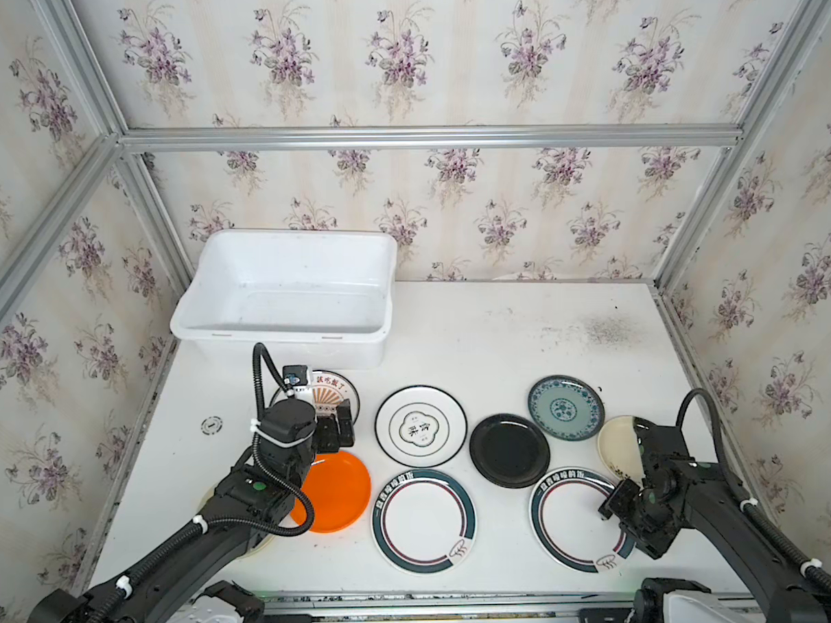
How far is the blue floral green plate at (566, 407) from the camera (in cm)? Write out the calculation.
Real size ≈ 15.3 cm
Endpoints: (532, 386), (601, 428)
Size in pixels = √((601 - 532)² + (428 - 386)²) = 81 px
Focal length ≈ 500 px
Depth = focal length · real size / size in pixels = 500 · 15.3 / 81 = 94.4 cm
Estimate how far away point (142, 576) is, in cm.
46.2
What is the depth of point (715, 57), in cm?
90.5
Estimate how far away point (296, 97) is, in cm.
98.3
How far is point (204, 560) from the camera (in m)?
0.510
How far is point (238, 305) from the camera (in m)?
1.182
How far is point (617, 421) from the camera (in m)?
0.977
